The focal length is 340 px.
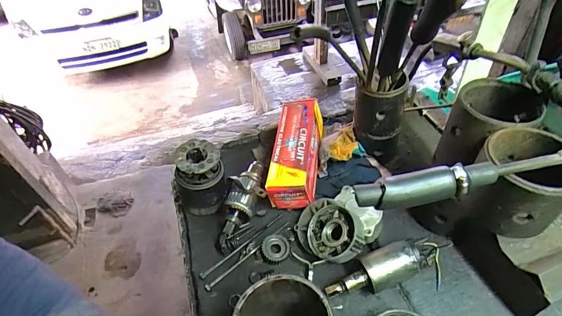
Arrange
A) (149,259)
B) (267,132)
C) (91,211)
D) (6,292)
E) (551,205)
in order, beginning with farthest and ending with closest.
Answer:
(91,211) > (149,259) > (267,132) > (551,205) > (6,292)

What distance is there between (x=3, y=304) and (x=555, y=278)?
54.4 cm

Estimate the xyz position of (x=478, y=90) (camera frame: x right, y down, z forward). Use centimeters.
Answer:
(24.9, -8.5, 42.6)

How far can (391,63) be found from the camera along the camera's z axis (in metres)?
0.45

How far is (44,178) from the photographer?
53.83 inches

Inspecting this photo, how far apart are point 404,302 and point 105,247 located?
1421 mm

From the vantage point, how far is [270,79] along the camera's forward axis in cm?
284.2

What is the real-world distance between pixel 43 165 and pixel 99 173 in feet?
2.47

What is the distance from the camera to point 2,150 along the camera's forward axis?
1.16 meters

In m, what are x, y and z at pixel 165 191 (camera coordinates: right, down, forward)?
(-0.568, 0.167, 1.655)

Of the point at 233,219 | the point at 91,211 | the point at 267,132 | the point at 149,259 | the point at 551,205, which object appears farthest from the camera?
the point at 91,211

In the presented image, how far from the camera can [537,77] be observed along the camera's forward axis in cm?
37.0

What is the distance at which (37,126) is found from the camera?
1855 mm

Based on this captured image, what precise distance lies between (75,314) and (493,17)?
61.7 cm

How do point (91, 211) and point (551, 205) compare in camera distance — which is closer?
point (551, 205)

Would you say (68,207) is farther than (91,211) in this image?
No

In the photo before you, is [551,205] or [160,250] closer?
[551,205]

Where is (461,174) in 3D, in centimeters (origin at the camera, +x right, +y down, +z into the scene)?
(16.2, 1.5, 30.1)

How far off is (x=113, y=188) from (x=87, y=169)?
2.017 feet

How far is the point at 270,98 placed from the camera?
2.77m

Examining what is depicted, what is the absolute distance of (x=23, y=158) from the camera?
1267 mm

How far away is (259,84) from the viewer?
2.85m

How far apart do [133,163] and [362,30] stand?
2018mm
